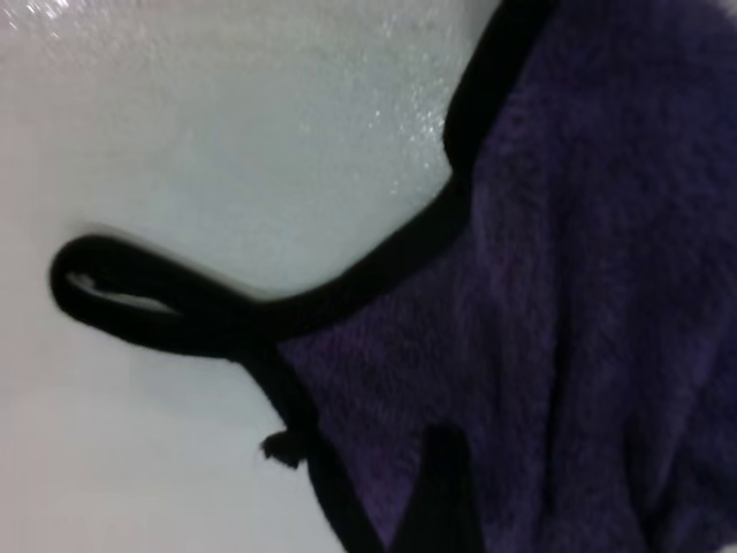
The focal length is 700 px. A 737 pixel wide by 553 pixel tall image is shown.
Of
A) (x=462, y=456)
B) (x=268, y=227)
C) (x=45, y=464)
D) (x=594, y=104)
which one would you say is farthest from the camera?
(x=45, y=464)

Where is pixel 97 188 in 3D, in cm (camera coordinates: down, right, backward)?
(-2.1, -6.0, -15.9)

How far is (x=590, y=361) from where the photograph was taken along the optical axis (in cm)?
13.8

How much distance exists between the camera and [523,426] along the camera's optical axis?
0.141m

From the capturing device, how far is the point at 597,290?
137 millimetres

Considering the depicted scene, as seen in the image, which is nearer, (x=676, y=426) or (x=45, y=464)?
(x=676, y=426)

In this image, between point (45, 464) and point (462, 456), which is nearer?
point (462, 456)

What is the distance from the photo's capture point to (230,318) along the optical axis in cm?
15.7

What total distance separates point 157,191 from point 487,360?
81 millimetres

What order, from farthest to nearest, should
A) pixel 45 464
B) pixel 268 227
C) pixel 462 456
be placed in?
pixel 45 464, pixel 268 227, pixel 462 456

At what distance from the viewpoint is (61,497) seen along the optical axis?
0.591 ft

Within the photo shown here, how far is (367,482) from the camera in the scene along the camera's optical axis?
155 mm

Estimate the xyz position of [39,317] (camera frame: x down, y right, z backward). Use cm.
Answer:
(0.8, -7.7, -16.9)

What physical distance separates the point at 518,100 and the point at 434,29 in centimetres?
2.3

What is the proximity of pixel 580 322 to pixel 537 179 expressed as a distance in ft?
0.097

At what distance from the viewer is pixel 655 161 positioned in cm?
13.2

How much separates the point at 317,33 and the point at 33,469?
0.421ft

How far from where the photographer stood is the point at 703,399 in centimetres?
13.6

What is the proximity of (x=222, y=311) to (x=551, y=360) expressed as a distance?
0.072 m

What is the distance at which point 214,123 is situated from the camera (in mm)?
151

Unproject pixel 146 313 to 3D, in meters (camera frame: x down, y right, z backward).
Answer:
(0.007, -0.049, -0.162)

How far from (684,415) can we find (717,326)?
18 mm
